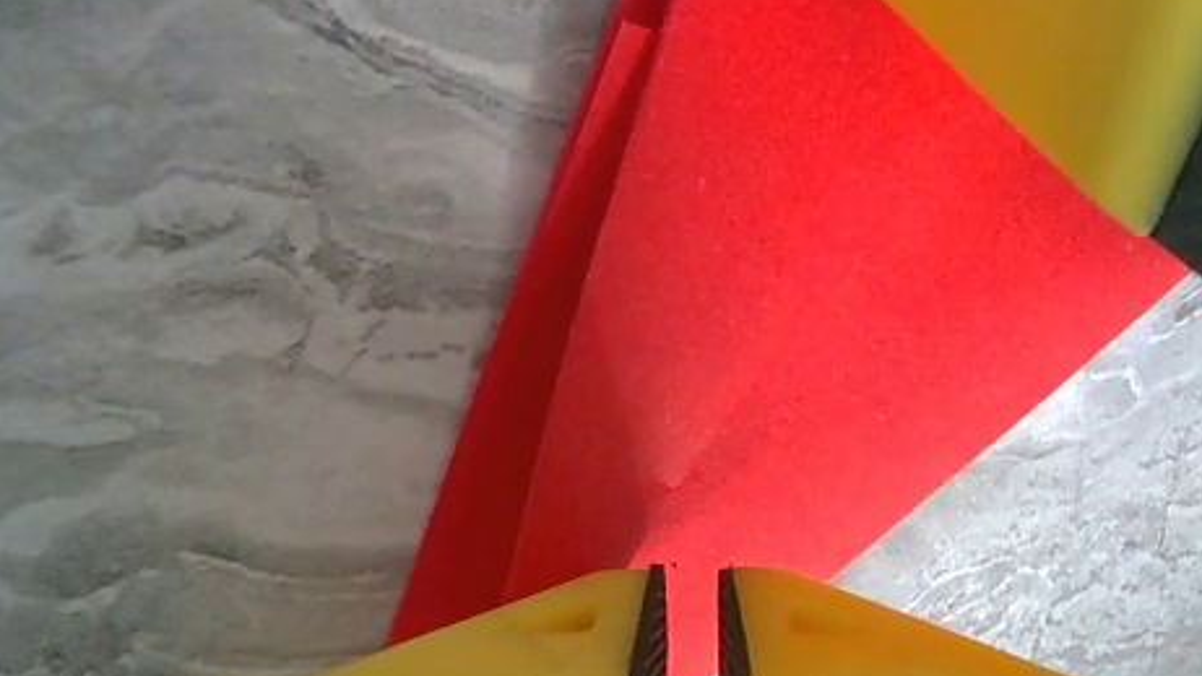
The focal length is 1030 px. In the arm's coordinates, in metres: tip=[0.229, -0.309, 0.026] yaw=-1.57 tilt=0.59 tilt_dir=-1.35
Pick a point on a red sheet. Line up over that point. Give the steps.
Red sheet: at (839, 276)
Spot straight below the gripper: (615, 545)
Offset right in the image ≈ 0.027 m
Offset up in the image ≈ 0.025 m
Image right, in the arm's axes = (cos(yaw), sin(yaw)) = (cos(-1.57), sin(-1.57)) = (0.001, -1.000)
Image up, in the arm's axes = (-sin(yaw), cos(yaw)) = (1.000, 0.001)
Move = offset right × image right + offset up × image up = 0.027 × (0.001, -1.000) + 0.025 × (1.000, 0.001) = (0.025, -0.027) m
New position = tip + move = (0.229, -0.309) + (0.025, -0.027) = (0.254, -0.336) m
Length of the move = √(0.025² + (-0.027)²) = 0.037 m
Already lined up (within 0.02 m)? 0.037 ≥ 0.02, so no
